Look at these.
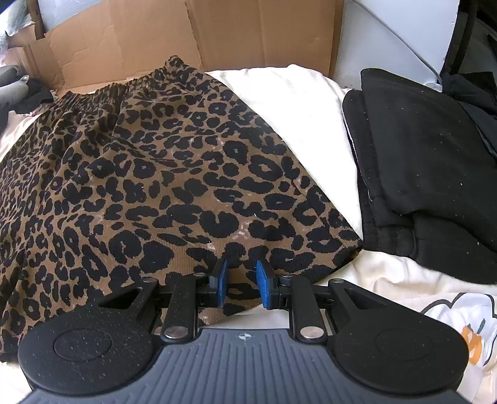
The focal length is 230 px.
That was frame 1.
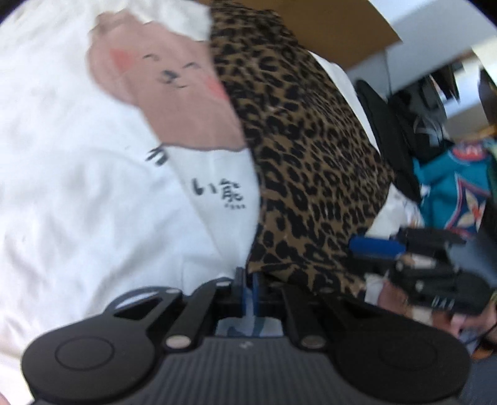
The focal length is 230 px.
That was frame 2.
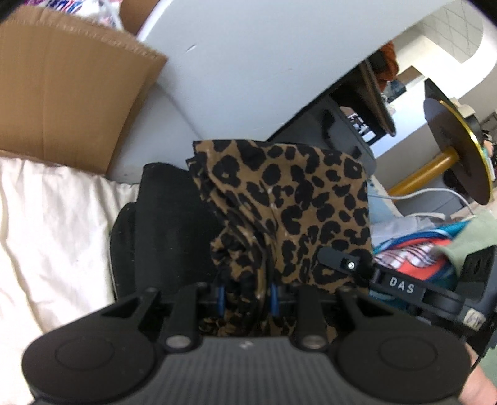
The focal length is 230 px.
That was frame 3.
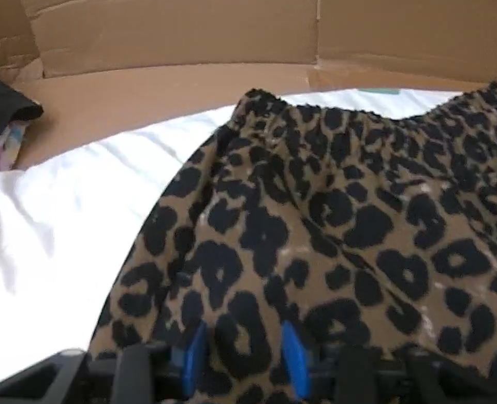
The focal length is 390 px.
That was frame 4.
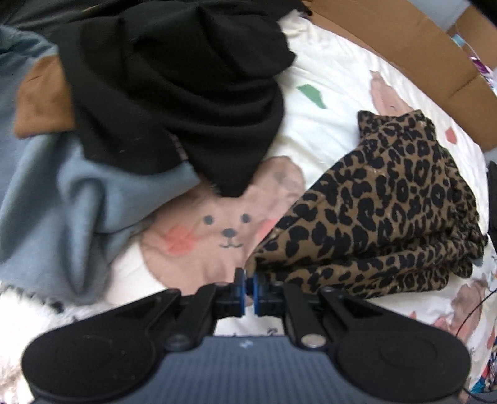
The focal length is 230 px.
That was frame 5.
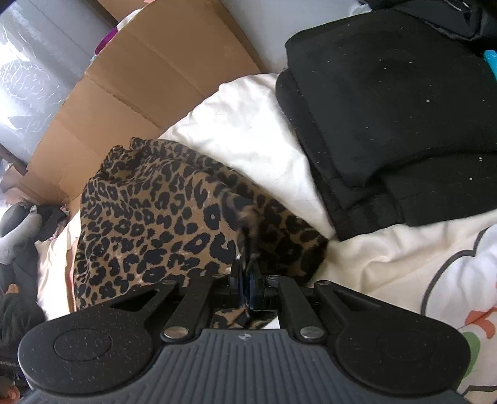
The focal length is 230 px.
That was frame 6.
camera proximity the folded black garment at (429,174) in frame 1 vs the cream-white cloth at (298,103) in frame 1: the folded black garment
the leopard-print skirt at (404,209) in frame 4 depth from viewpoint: 186 mm
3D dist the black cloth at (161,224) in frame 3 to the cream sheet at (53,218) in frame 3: 134 mm
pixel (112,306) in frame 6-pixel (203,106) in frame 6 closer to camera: pixel (112,306) in frame 6
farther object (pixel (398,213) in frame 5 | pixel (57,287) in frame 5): pixel (398,213) in frame 5
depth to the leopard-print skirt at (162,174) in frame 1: 200 mm
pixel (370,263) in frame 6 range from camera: 128 mm
